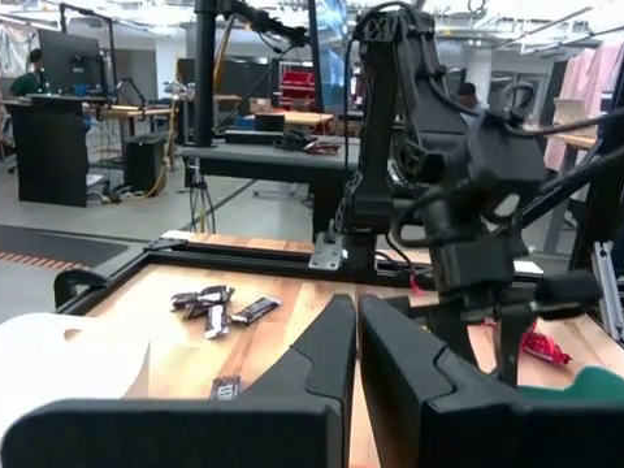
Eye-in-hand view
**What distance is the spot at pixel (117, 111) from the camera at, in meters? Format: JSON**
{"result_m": 4.42}

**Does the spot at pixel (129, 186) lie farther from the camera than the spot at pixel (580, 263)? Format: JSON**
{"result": true}

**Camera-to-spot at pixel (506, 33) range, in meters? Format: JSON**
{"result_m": 4.21}

